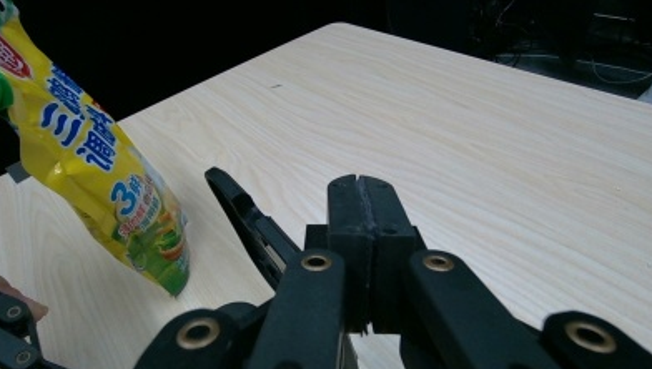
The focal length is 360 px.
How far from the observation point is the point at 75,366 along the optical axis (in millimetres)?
248

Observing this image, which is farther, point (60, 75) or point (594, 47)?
point (594, 47)

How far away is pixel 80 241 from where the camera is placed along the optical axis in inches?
13.08

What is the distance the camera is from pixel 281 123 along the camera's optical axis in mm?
432

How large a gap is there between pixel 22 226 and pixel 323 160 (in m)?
0.308

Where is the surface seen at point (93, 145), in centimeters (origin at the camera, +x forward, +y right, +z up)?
(21.3, -13.8, 2.3)

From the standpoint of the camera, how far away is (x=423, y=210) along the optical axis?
30.9cm

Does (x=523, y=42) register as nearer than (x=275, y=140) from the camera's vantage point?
No

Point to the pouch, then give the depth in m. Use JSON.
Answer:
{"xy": [98, 168], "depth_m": 0.211}

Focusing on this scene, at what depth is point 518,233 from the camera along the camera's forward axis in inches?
11.06

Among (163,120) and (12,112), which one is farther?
(163,120)

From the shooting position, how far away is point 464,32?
1.445 metres

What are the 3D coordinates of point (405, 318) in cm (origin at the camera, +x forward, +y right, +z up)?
(7.9, 1.7, -2.9)

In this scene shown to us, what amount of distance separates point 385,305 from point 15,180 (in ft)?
1.642

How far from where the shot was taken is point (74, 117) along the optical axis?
0.679 feet

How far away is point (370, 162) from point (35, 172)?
26.3cm

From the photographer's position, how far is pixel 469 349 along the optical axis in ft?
0.165

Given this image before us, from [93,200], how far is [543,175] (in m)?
0.348
